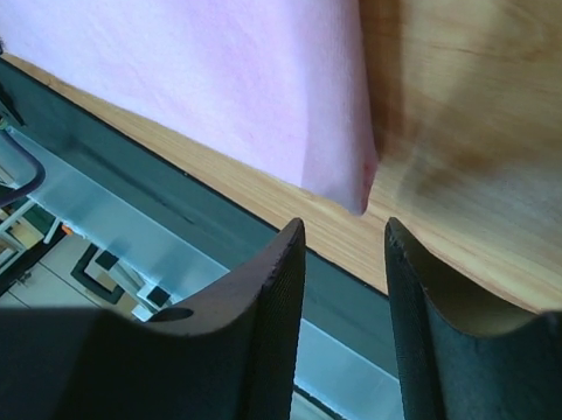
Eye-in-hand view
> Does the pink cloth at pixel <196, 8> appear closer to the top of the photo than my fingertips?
yes
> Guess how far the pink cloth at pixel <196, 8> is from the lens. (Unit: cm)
12.1
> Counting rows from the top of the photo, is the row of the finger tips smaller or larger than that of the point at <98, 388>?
smaller
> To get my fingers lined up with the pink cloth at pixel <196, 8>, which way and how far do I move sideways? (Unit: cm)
left 4.0
